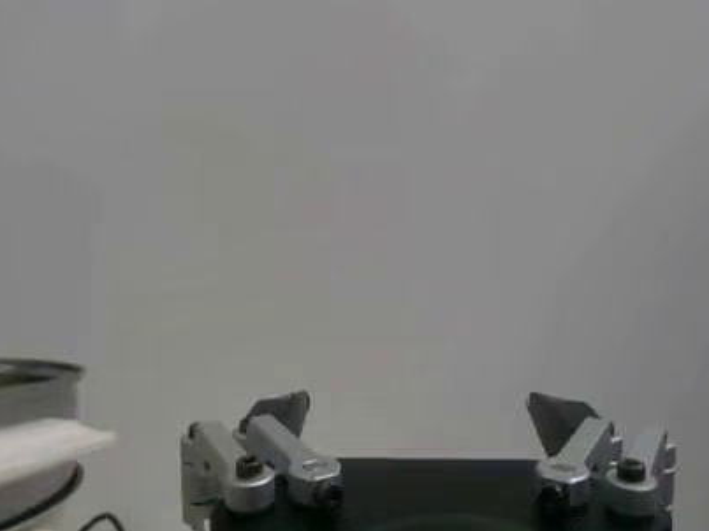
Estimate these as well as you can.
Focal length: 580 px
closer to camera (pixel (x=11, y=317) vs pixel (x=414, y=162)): pixel (x=414, y=162)
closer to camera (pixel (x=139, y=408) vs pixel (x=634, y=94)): pixel (x=634, y=94)
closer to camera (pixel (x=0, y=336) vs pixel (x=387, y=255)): pixel (x=387, y=255)
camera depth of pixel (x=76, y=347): 69.3 centimeters
